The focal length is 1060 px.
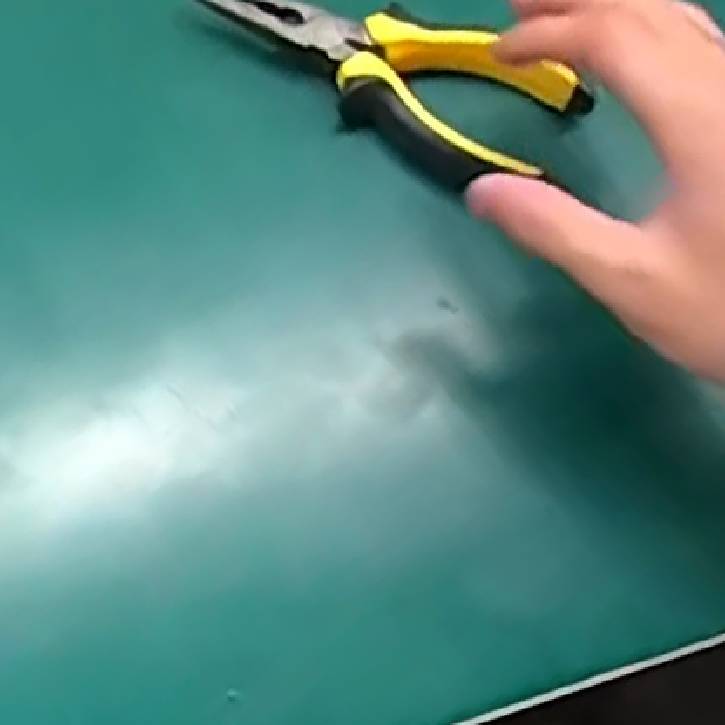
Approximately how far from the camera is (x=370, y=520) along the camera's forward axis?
37.1cm

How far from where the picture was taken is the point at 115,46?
413 millimetres

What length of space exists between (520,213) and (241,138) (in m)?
0.127

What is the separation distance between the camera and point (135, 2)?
41.7 centimetres

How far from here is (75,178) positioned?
1.322 ft

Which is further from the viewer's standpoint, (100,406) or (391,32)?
(391,32)

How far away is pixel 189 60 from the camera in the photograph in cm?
41.3

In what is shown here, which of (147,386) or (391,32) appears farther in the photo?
(391,32)

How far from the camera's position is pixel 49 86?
41.2cm

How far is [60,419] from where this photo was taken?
37.4 cm

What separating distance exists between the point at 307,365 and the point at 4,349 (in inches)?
4.43

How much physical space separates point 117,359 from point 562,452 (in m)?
0.164

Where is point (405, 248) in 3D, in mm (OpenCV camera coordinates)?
(15, -42, 406)

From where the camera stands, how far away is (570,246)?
1.081 ft

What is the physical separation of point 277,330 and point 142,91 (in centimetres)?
10.7

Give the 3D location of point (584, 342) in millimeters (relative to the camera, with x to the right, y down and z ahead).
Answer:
(80, -7, 402)

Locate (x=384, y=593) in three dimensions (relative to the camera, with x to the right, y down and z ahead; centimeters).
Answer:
(0.8, 7.9, 36.3)

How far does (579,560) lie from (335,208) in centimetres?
15.7

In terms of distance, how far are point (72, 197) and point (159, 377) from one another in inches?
3.14

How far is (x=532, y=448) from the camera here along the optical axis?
1.274 feet
